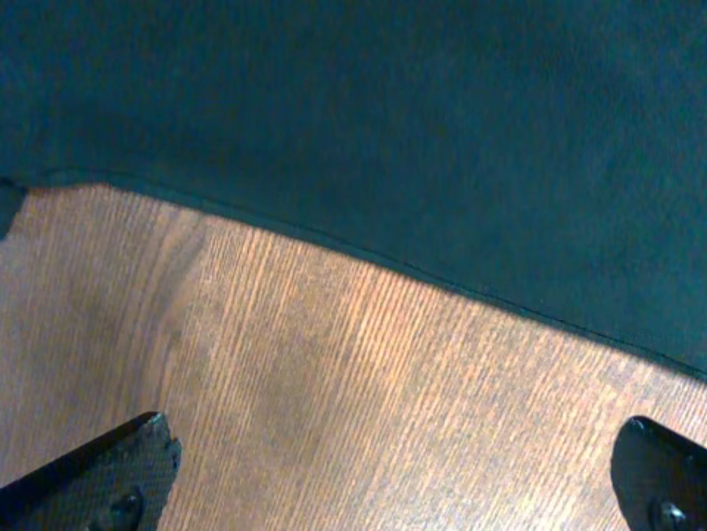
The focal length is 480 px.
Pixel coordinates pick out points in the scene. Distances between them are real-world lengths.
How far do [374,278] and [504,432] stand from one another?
0.083 meters

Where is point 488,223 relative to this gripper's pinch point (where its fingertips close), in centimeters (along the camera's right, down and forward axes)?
(4.4, -5.1, 8.6)

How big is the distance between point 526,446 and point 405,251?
0.310ft

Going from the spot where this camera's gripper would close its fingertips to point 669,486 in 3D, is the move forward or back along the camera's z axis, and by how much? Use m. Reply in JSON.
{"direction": "back", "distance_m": 0.021}

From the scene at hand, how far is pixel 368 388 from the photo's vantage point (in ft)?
0.662

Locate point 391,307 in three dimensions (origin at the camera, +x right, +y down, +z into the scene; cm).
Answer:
(1.6, 1.7, 19.4)

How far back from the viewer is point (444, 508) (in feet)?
0.666

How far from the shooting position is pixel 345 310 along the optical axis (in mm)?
199

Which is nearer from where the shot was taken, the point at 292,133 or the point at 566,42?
the point at 566,42

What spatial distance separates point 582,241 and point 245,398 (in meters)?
0.155

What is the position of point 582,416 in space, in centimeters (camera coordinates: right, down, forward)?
(9.2, 6.1, 18.4)

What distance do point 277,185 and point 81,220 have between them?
0.300ft

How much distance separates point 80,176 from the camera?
213 mm

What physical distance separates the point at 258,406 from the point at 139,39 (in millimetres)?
160

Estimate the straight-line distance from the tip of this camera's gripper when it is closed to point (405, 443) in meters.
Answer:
0.116

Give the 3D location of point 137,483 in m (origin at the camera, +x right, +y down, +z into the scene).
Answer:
(-0.037, 0.038, 0.086)

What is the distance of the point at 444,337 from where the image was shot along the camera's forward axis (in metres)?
0.191

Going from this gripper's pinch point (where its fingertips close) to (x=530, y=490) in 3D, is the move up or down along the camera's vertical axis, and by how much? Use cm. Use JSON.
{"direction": "down", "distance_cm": 6.0}

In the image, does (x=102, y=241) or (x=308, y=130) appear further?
(x=102, y=241)

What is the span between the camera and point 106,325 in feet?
0.734

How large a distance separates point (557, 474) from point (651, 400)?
48mm

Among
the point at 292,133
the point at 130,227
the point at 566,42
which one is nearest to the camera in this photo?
the point at 566,42

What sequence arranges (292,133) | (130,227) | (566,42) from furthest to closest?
(130,227), (292,133), (566,42)

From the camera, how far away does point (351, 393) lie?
0.204m

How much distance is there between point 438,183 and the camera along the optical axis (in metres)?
0.183

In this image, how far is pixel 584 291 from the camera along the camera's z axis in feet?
0.580

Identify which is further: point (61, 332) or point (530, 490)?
point (61, 332)
